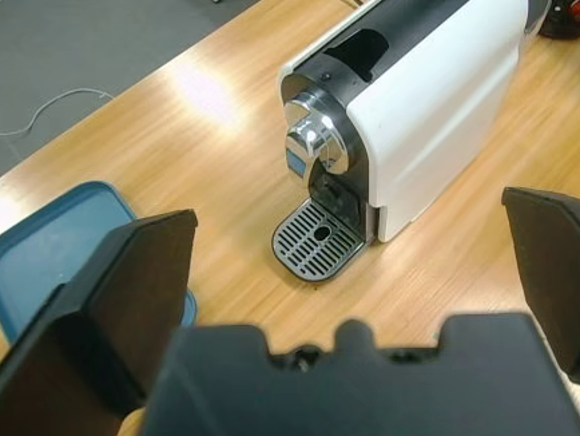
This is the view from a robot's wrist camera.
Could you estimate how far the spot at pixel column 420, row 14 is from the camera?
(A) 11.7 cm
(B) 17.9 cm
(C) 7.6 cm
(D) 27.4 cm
(D) 27.4 cm
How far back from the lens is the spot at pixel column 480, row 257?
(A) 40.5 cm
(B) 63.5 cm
(A) 40.5 cm
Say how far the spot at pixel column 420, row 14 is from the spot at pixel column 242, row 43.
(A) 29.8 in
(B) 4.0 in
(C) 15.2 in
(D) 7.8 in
(C) 15.2 in
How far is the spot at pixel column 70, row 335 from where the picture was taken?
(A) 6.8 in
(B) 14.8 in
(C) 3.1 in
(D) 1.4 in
(C) 3.1 in
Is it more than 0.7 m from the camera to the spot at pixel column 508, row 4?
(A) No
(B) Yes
(A) No
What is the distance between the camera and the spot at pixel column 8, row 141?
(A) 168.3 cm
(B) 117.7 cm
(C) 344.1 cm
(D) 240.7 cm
(A) 168.3 cm
